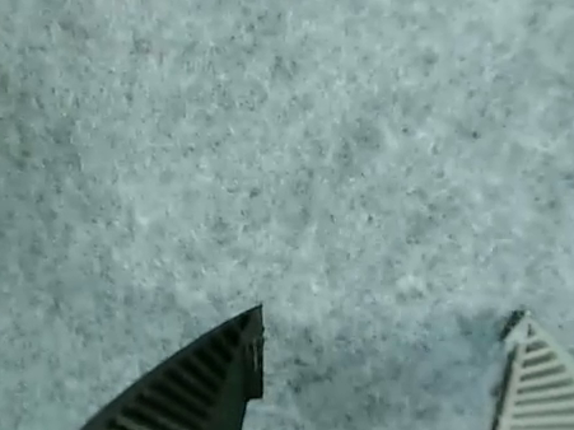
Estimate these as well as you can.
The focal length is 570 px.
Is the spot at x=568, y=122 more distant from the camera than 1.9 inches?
Yes
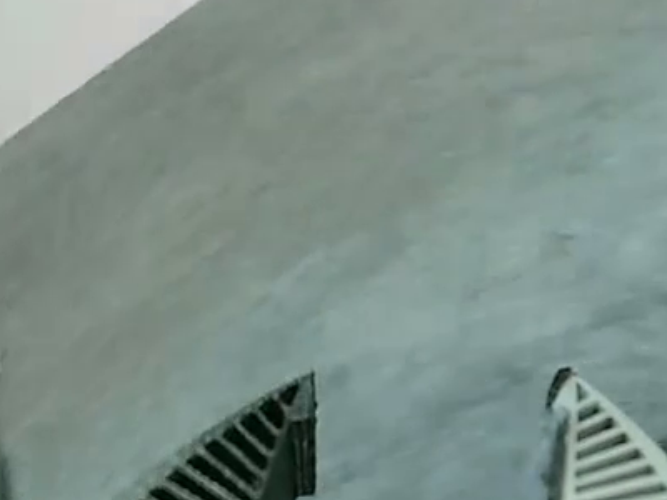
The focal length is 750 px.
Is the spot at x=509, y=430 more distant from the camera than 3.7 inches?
Yes
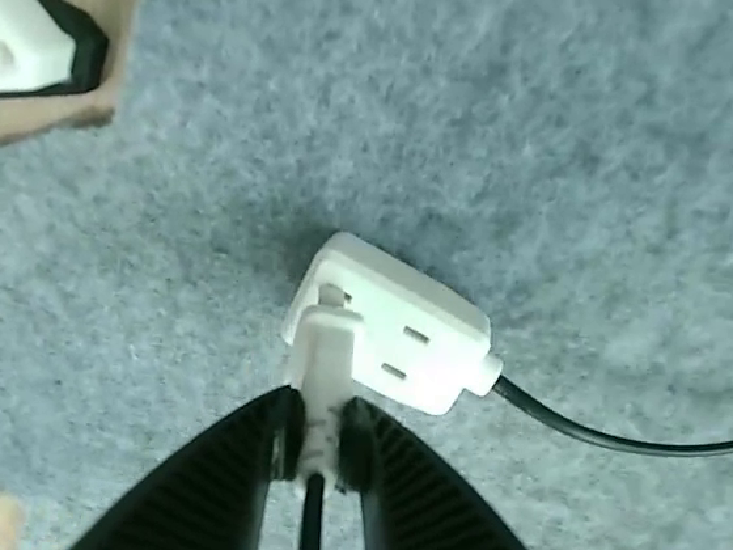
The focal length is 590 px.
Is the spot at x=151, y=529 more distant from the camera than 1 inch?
Yes
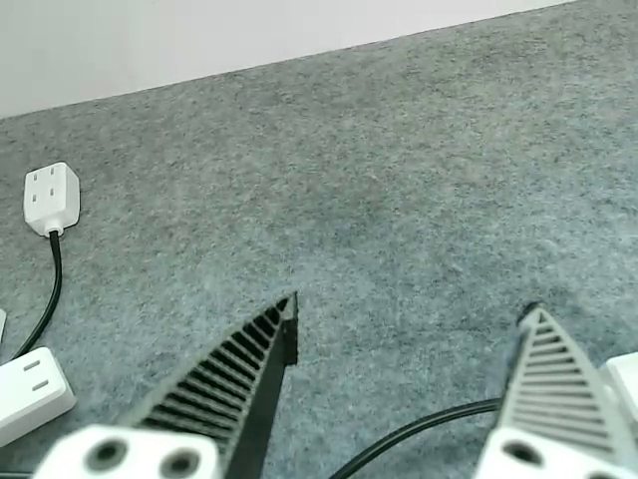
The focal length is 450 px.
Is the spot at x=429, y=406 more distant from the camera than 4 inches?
Yes
